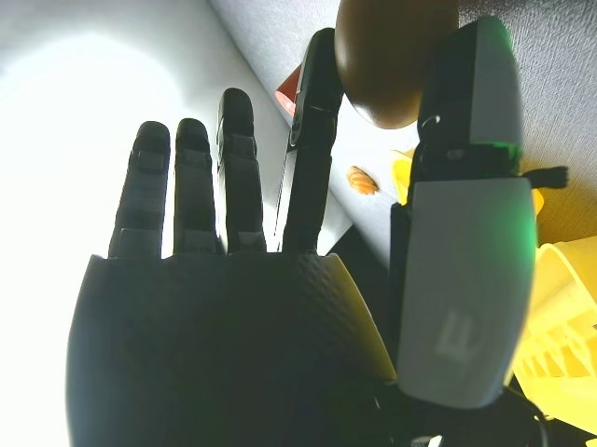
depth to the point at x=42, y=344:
36.4 cm
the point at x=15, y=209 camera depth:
28.3 cm
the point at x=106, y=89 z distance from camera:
27.6 cm
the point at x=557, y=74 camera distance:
9.8 cm
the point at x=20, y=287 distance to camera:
31.9 cm
